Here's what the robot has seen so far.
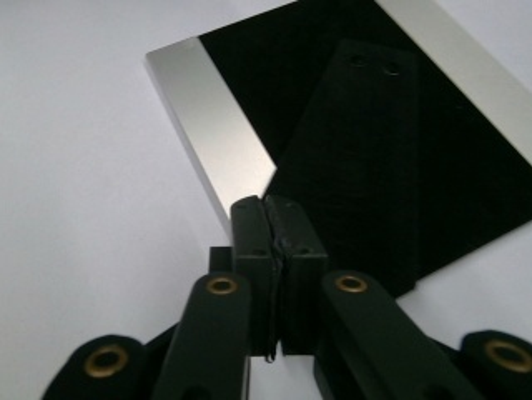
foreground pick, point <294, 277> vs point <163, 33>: Point <294, 277>
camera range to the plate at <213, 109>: 17.6 cm
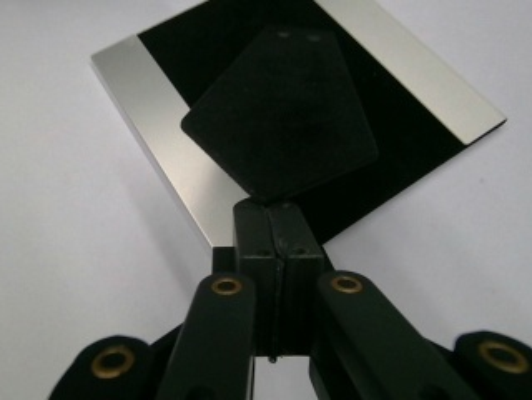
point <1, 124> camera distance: 18.2 cm
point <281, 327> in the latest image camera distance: 8.0 cm
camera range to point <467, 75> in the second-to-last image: 19.4 cm
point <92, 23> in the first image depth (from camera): 19.6 cm
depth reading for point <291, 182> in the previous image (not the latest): 15.8 cm
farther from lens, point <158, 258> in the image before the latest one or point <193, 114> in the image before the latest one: Point <193, 114> in the image before the latest one
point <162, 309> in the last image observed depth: 15.2 cm
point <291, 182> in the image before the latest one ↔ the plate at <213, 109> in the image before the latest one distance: 5.6 cm
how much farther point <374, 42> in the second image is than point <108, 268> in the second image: 5.5 cm
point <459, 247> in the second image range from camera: 17.0 cm
